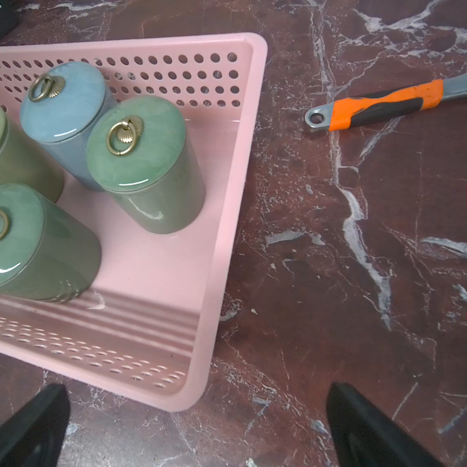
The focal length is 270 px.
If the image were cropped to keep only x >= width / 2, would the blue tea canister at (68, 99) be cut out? yes
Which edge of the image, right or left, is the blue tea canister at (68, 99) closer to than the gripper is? left
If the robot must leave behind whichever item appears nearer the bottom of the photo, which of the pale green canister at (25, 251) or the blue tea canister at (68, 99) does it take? the blue tea canister
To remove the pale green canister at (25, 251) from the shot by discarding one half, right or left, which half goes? left
